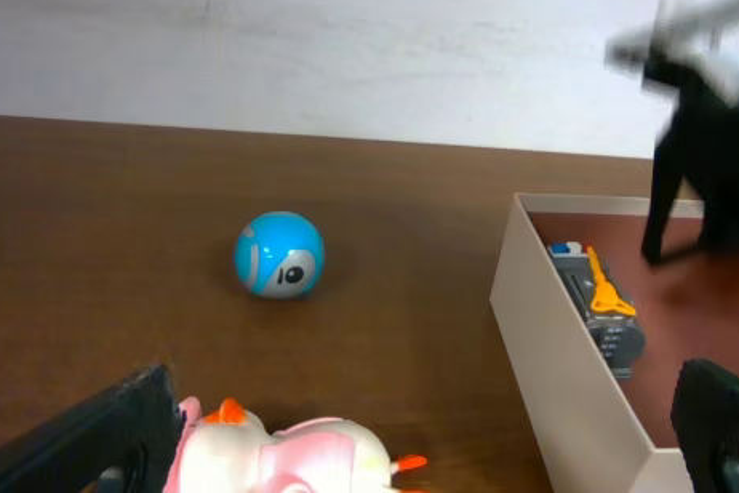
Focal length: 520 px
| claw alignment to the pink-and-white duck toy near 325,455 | 43 millimetres left / 112 millimetres down |
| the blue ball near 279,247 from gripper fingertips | 256 millimetres |
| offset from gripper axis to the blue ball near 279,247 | 98 millimetres left / 98 millimetres down |
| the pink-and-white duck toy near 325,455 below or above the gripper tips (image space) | below |
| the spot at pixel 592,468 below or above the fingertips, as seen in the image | below |
